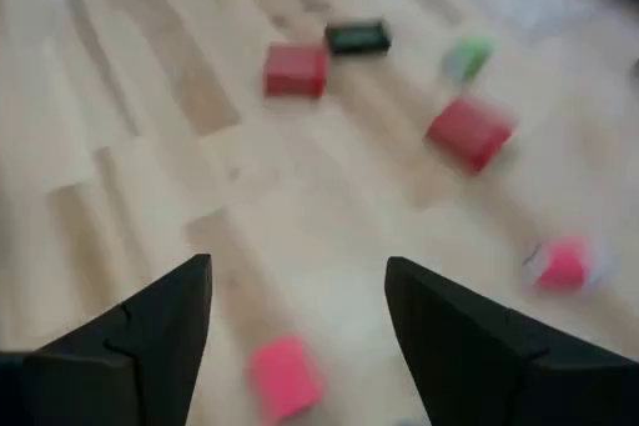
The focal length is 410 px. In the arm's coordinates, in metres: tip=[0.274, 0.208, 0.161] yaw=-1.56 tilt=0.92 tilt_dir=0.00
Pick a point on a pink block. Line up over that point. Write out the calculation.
Pink block: at (282, 371)
Where the gripper would land: (278, 369)
Offset right in the image ≈ 0.002 m
Offset up in the image ≈ -0.001 m
Image right, in the arm's axes = (cos(yaw), sin(yaw)) = (cos(-1.56), sin(-1.56)) = (0.011, -1.000)
Image up, in the arm's axes = (-sin(yaw), cos(yaw)) = (1.000, 0.011)
Move = offset right · image right + offset up · image up = 0.002 · (0.011, -1.000) + (-0.001) · (1.000, 0.011) = (-0.001, -0.002) m
New position = tip + move = (0.274, 0.208) + (-0.001, -0.002) = (0.273, 0.206) m
Distance to move = √((-0.001)² + (-0.002)²) = 0.002 m
Lined up to begin with (within 0.02 m)? 0.002 < 0.02, so yes
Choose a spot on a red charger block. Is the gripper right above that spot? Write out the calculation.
Red charger block: at (296, 64)
Where the gripper would land: (278, 369)
Offset right in the image ≈ 0.022 m
Offset up in the image ≈ 0.261 m
Image right, in the arm's axes = (cos(yaw), sin(yaw)) = (cos(-1.56), sin(-1.56)) = (0.011, -1.000)
Image up, in the arm's axes = (-sin(yaw), cos(yaw)) = (1.000, 0.011)
Move = offset right · image right + offset up · image up = 0.022 · (0.011, -1.000) + 0.261 · (1.000, 0.011) = (0.261, -0.019) m
New position = tip + move = (0.274, 0.208) + (0.261, -0.019) = (0.535, 0.189) m
Distance to move = √(0.261² + (-0.019)²) = 0.262 m
Lined up (within 0.02 m)? 0.262 ≥ 0.02, so no
